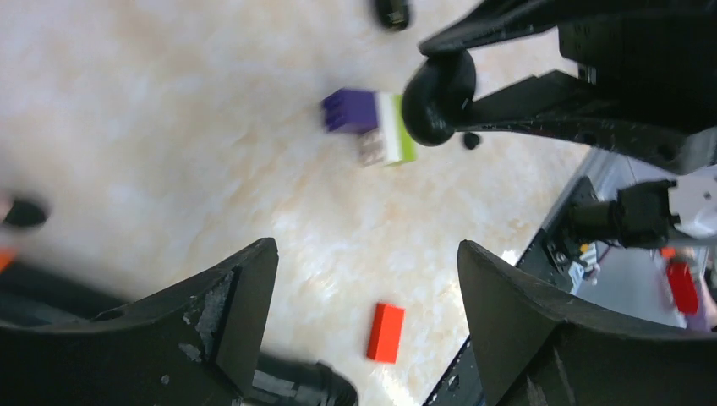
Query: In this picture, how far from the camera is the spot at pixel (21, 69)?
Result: 211 mm
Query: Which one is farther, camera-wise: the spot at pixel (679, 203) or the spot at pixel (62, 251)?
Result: the spot at pixel (679, 203)
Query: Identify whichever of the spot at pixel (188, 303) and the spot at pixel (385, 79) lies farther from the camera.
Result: the spot at pixel (385, 79)
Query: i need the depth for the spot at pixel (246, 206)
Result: 281 mm
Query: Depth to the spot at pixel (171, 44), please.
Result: 261 mm
